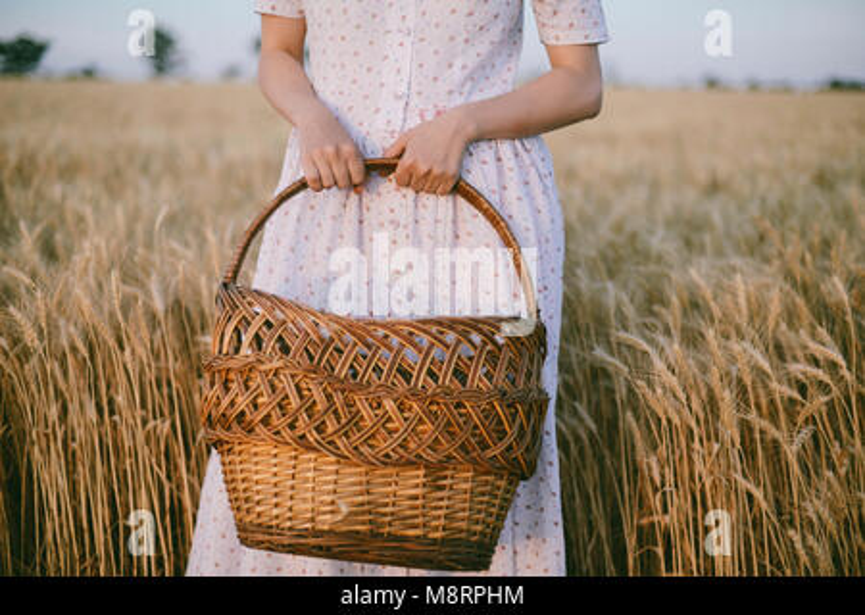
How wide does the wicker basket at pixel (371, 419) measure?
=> 15.5 in.
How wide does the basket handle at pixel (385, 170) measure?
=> 13.3 in.
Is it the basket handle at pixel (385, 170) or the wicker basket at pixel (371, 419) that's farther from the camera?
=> The basket handle.
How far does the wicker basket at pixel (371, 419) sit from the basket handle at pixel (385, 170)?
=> 14.7 in.
